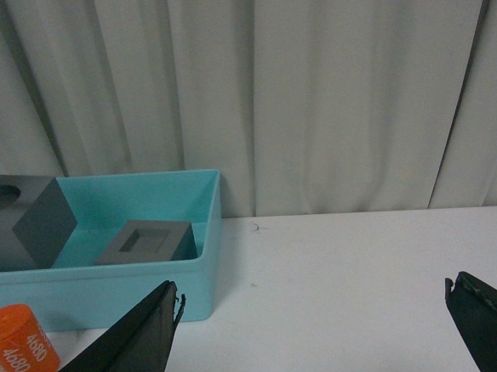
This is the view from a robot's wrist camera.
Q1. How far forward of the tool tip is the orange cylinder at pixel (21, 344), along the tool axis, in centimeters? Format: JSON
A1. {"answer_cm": 13.3}

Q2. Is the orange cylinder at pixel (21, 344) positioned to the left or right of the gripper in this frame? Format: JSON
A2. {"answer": "left"}

